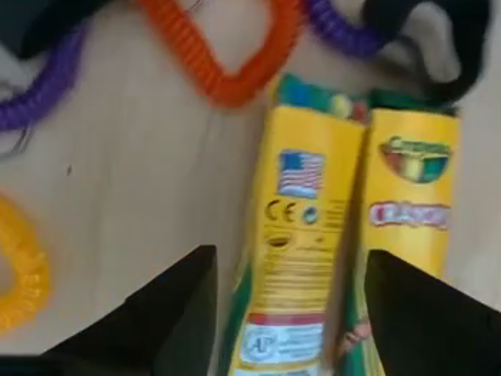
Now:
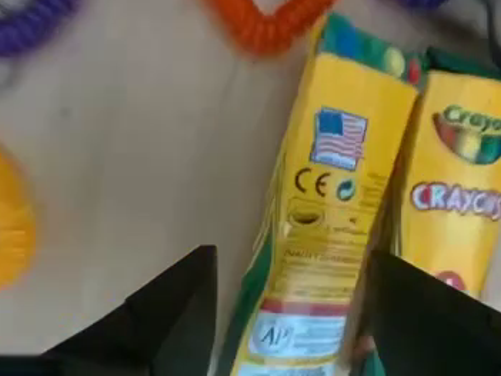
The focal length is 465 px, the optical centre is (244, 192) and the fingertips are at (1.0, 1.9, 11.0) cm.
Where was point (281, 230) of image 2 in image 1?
[259, 254]
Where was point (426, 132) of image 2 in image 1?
[375, 160]
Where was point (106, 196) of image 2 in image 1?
[107, 238]
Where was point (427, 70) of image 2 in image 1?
[371, 109]
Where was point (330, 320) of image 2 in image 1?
[309, 328]
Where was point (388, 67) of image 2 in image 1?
[336, 111]
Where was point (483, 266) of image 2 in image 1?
[437, 270]
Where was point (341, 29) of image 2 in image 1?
[293, 83]
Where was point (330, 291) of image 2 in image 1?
[306, 302]
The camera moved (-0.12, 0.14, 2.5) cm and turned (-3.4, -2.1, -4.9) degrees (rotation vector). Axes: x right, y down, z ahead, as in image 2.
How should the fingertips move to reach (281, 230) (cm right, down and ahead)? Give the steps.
In image 1: (259, 254)
Lens distortion: small
With the camera's turn undone = (259, 254) rotated by (3.4, 2.1, 4.9) degrees = (272, 228)
Shift in x = 272 - 281 = -9 px, too small to triangulate
Depth ≈ 13.2 cm
Right of the camera = (x - centre x) · depth / focal length = (281 - 244) · 13.2 / 465 = 1.1 cm
Down from the camera = (y - centre y) · depth / focal length = (230 - 192) · 13.2 / 465 = 1.1 cm
Offset = (right, down, depth) - fingertips = (1.1, 1.1, 13.2) - (1.0, 1.9, 11.0) = (0.1, -0.8, 2.2) cm
Between the fingers? no
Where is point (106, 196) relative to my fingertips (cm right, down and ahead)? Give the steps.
In image 1: (107, 238)
Lens distortion: small
With the camera's turn undone = (107, 238) rotated by (3.4, 2.1, 4.9) degrees = (124, 199)
Shift in x = 124 - 106 = 18 px
Pixels from centre = 124 - 244 = -120 px
Depth = (focal length · move right - pixels from centre · move ahead) / shift = (465 · (-0.12) - (-120) · 2.5) / 18 = (-55.8 - (-300)) / 18 = 244.2 / 18 = 13.6 cm
Right of the camera = (x - centre x) · depth / focal length = (106 - 244) · 13.6 / 465 = -4.0 cm
Down from the camera = (y - centre y) · depth / focal length = (196 - 192) · 13.6 / 465 = 0.1 cm
Offset = (right, down, depth) - fingertips = (-4.0, 0.1, 13.6) - (1.0, 1.9, 11.0) = (-5.0, -1.8, 2.6) cm
Between the fingers? no
